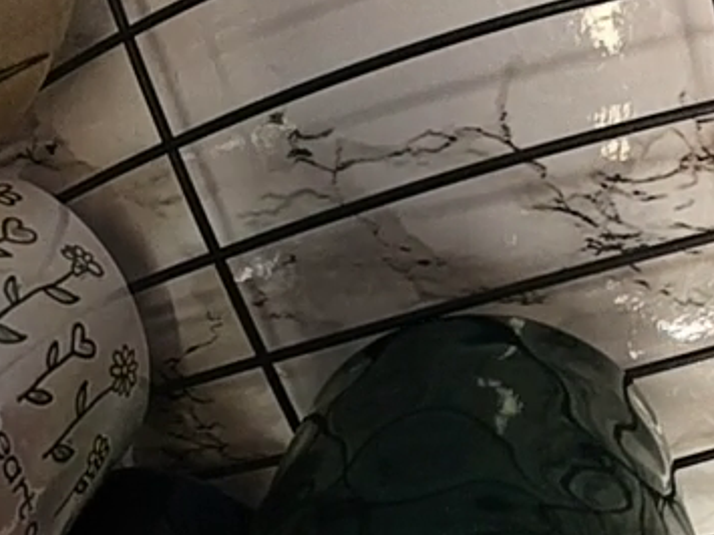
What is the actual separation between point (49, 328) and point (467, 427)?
8.1 centimetres

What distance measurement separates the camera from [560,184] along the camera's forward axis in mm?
149

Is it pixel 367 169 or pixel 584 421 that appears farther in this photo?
pixel 367 169

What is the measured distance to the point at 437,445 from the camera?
0.324 feet

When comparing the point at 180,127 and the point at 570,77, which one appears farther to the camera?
the point at 180,127

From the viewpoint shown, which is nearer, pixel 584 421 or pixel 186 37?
pixel 584 421

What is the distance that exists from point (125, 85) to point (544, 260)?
112 mm

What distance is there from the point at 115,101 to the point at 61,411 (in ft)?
0.267

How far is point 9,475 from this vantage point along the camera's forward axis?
0.337ft

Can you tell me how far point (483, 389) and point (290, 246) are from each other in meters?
0.069

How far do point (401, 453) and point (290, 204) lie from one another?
0.267ft

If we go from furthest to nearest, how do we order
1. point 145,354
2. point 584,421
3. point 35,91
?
point 145,354 > point 35,91 > point 584,421

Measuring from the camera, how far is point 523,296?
160 mm

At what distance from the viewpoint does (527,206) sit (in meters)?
0.152

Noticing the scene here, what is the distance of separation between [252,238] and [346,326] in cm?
3.3

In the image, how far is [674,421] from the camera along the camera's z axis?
0.162 meters

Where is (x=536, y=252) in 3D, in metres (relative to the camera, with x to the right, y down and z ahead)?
(0.042, -0.004, 0.156)

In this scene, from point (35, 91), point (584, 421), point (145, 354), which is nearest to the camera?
point (584, 421)

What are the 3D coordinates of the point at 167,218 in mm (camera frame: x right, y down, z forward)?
(-49, -13, 171)

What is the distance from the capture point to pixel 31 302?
0.121 metres

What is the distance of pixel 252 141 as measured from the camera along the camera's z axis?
16.0cm

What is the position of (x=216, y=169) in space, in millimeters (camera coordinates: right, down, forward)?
(-35, -24, 165)

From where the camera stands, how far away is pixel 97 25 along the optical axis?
157 mm
